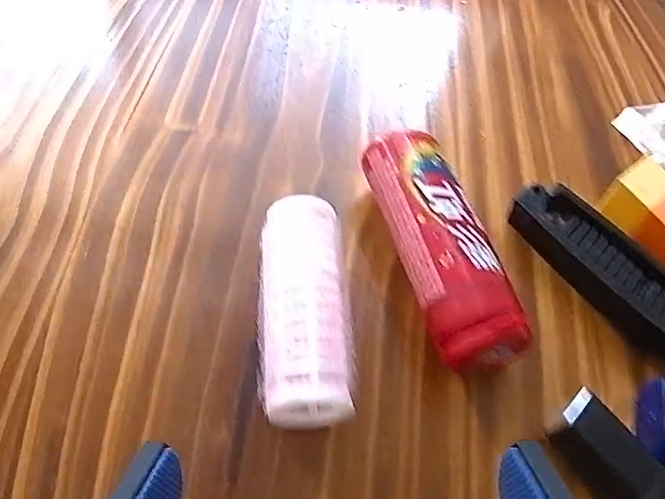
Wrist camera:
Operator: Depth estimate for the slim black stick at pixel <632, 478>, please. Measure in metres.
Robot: approximately 0.156 metres
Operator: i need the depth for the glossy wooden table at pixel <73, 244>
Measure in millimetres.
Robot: approximately 196 millimetres
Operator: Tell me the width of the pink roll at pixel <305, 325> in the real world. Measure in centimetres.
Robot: approximately 2.8 centimetres
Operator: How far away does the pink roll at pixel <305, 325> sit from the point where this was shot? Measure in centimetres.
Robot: approximately 16.3 centimetres
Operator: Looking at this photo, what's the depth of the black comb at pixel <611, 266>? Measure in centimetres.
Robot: approximately 19.9 centimetres
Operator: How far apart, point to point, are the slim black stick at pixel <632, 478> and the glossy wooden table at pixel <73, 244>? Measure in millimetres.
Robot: approximately 217 millimetres
